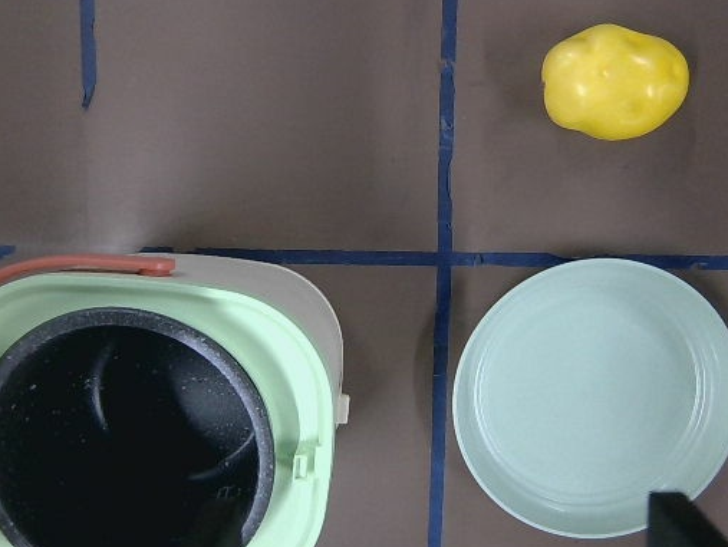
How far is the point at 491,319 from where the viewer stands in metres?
0.453

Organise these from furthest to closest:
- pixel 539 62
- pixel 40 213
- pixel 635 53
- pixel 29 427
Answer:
pixel 40 213
pixel 539 62
pixel 635 53
pixel 29 427

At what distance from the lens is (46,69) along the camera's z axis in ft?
1.521

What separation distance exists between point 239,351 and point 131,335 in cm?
15.3

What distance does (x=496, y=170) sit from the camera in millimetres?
459

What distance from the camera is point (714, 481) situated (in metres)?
0.483

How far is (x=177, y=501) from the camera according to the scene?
0.389 m

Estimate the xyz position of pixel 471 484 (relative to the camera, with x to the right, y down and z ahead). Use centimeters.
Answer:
(8.0, 15.6, 49.2)

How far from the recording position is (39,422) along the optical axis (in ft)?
1.131

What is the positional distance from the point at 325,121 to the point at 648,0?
0.231m

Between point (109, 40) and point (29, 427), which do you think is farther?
point (109, 40)

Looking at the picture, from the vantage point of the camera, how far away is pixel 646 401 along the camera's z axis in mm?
469

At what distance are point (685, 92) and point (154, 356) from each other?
1.234 feet

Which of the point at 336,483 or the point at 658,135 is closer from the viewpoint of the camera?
the point at 658,135

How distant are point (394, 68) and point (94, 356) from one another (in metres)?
0.267

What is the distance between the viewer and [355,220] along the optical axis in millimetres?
468

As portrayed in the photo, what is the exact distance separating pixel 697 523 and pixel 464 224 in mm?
347

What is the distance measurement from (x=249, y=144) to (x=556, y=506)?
1.103 ft

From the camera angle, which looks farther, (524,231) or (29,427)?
(524,231)

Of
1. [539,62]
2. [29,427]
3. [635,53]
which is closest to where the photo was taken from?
[29,427]

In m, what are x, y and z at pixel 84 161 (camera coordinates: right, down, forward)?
(-0.194, -0.078, 0.471)

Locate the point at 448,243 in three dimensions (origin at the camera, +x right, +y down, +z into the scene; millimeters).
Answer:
(60, -21, 467)

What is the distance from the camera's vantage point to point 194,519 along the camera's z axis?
0.375m
